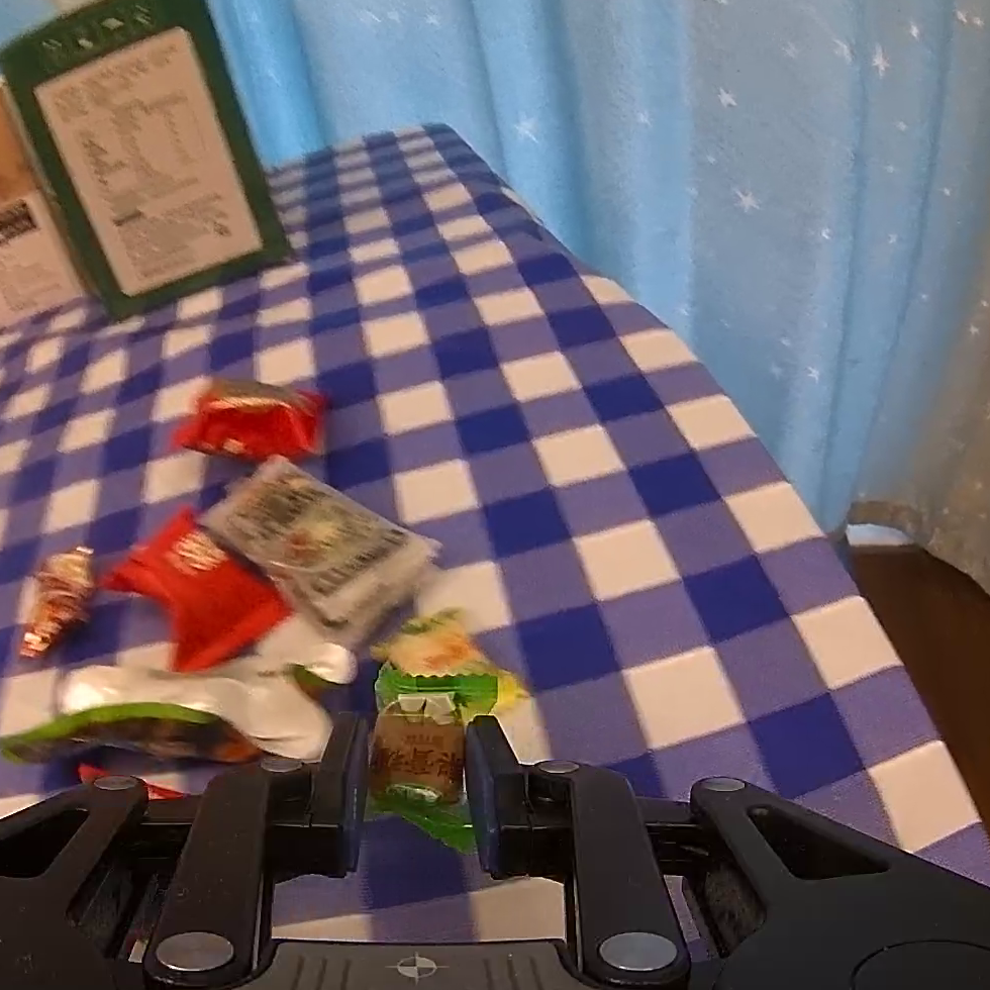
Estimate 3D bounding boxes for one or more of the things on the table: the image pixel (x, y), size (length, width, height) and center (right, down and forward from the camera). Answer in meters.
clear plastic snack packet: [341, 565], [0.079, 0.043, 0.019], [-0.063, 0.021, 0.256] m

